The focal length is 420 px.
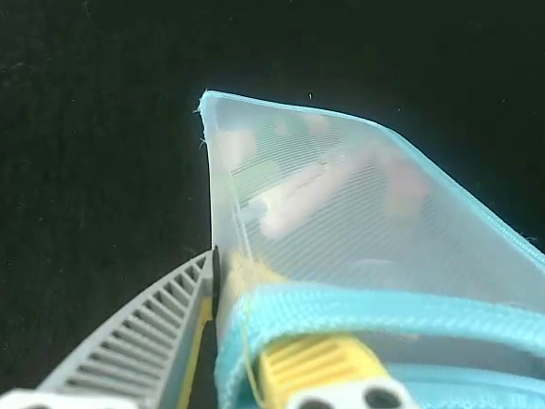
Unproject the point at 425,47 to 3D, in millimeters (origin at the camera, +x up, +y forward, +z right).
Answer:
(116, 318, 113)

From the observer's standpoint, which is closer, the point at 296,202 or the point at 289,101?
the point at 296,202

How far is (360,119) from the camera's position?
0.30 meters

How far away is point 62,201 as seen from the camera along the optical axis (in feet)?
0.90

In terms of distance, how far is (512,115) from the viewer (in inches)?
12.30

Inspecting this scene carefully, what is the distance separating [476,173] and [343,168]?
115mm

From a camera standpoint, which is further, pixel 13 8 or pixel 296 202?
pixel 13 8

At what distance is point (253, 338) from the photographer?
0.304 feet

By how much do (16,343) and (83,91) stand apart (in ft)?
0.55

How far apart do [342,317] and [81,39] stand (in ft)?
0.96

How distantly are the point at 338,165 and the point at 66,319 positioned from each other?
0.19 m

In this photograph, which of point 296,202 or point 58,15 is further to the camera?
point 58,15

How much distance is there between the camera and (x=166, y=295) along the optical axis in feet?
0.36

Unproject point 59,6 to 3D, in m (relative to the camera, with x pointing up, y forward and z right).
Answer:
(0.144, 0.305, -0.155)

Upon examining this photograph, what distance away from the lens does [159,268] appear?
10.55 inches

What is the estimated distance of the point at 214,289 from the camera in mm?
124

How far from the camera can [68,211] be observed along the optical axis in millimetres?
273

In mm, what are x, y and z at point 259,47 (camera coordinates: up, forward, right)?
(115, 310, -9)

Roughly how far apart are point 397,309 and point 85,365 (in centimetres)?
6.7

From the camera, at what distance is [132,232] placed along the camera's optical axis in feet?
0.90
